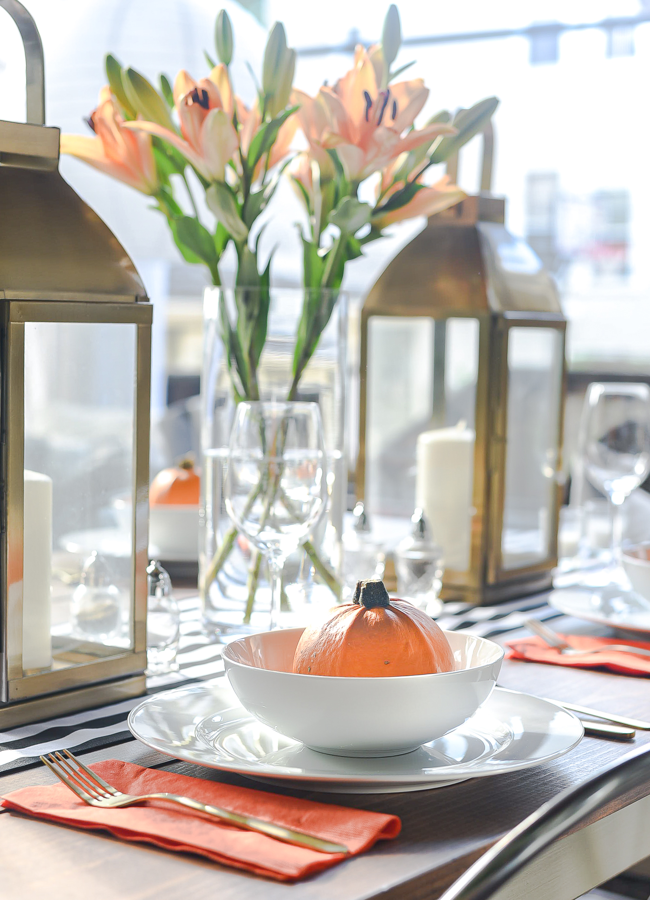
Can you estimate how wide the clear glass vase actually is?
11.9 cm
Say how far the brass lantern seen at (468, 401) is from the gold fork seen at (119, 798).
72.6 cm
Estimate the actual length of the white dinner plate seen at (305, 769).
26.3 cm
